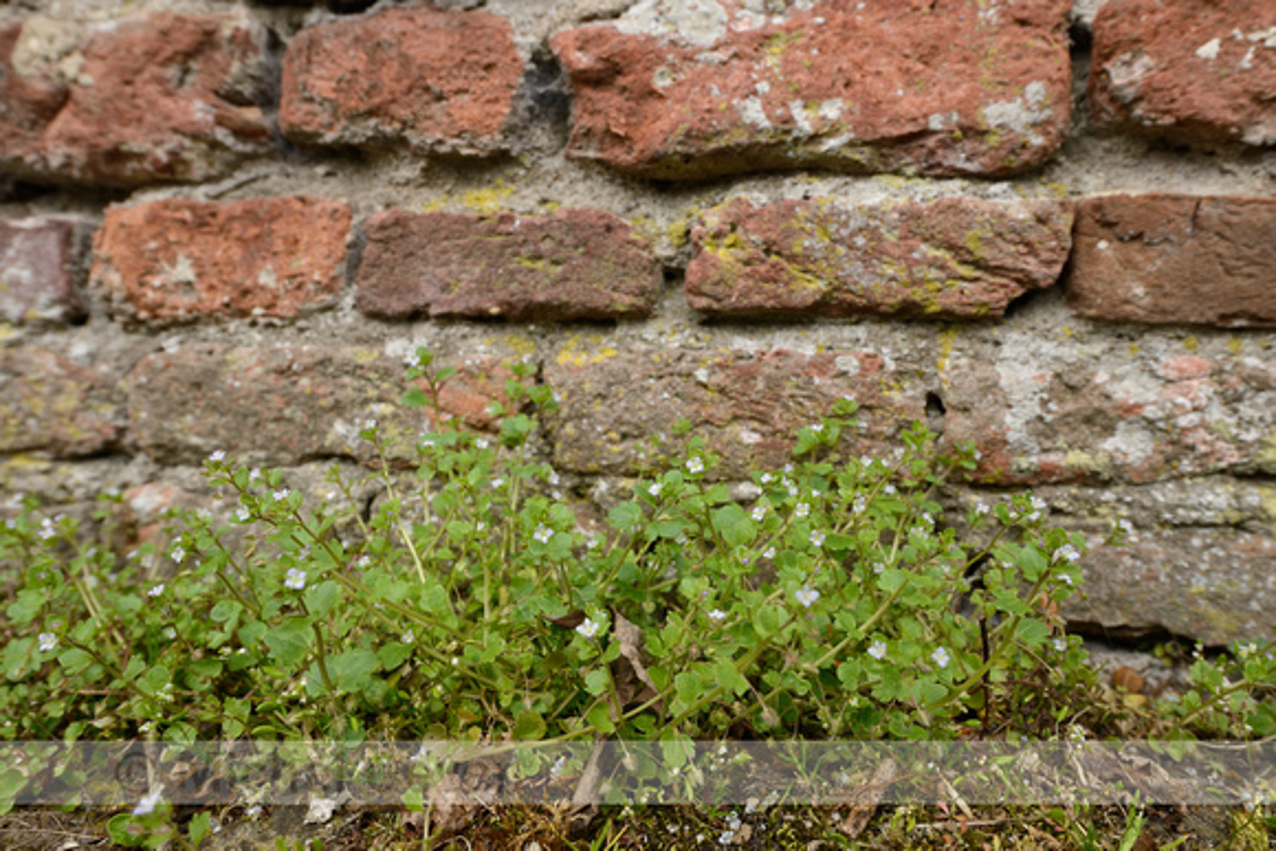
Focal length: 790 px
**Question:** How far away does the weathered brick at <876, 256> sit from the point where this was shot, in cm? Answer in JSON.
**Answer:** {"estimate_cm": 34.0}

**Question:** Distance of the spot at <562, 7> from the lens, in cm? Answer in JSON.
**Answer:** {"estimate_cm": 36.0}

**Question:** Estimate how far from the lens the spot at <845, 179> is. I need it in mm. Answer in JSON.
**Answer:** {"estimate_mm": 349}

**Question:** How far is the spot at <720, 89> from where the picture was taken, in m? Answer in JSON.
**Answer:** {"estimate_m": 0.341}

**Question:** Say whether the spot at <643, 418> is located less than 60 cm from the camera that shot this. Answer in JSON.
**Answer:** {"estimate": true}

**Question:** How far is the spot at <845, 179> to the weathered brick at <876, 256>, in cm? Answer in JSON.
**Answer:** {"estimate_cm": 3.8}

